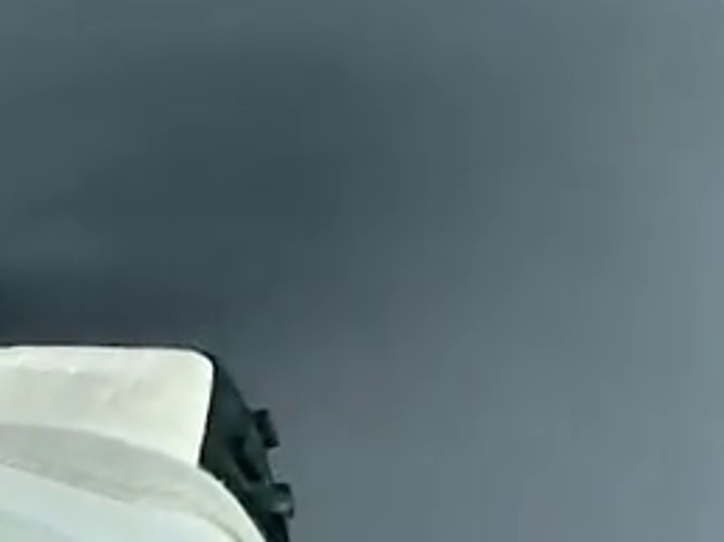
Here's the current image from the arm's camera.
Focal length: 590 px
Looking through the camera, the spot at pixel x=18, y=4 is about 0.317 meters away.
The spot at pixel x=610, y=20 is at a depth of 0.426 meters.
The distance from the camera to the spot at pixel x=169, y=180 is 0.339 meters.
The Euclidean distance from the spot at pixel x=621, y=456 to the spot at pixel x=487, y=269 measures 0.185 meters.
